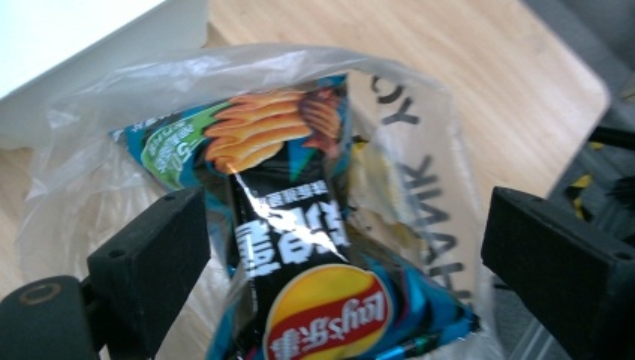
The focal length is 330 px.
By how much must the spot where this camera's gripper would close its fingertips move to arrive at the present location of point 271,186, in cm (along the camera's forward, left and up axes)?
(3.5, 2.9, 0.3)

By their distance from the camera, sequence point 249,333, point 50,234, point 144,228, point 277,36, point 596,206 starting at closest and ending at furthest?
1. point 144,228
2. point 249,333
3. point 50,234
4. point 277,36
5. point 596,206

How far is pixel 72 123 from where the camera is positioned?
7.50 inches

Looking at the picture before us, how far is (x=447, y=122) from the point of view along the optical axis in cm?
21.5

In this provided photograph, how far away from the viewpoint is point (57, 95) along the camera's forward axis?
0.186 metres

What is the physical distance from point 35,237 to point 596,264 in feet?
0.925

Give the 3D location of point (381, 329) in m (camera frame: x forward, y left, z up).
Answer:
(0.152, -0.030, -0.070)

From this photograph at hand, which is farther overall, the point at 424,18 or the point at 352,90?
the point at 424,18

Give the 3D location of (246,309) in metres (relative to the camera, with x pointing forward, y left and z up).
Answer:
(0.140, 0.030, -0.056)

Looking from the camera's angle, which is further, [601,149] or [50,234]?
[601,149]

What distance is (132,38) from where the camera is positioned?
0.194 m

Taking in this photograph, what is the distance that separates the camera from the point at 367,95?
25.2cm

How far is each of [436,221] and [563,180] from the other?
1084mm

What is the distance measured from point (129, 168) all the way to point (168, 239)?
17.7 centimetres

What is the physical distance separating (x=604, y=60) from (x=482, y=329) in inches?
60.53

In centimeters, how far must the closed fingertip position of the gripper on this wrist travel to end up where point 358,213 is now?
14.2

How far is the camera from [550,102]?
1.089 ft

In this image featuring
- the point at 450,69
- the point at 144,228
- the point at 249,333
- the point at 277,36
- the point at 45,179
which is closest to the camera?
the point at 144,228

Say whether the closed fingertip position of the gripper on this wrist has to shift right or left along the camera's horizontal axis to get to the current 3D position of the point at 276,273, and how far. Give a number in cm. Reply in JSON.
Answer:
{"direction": "left", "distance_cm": 2.6}

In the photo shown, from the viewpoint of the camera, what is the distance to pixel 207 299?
22.4 cm

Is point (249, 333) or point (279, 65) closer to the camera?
point (249, 333)

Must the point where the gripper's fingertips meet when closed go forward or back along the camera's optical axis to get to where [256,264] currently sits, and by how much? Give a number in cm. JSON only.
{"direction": "forward", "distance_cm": 2.5}

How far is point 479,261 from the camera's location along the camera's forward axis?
199mm

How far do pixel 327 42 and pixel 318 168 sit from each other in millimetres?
181

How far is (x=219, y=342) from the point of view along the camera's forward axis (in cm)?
15.0

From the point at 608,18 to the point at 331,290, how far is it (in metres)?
1.763

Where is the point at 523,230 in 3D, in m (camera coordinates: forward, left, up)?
(0.079, -0.051, -0.012)
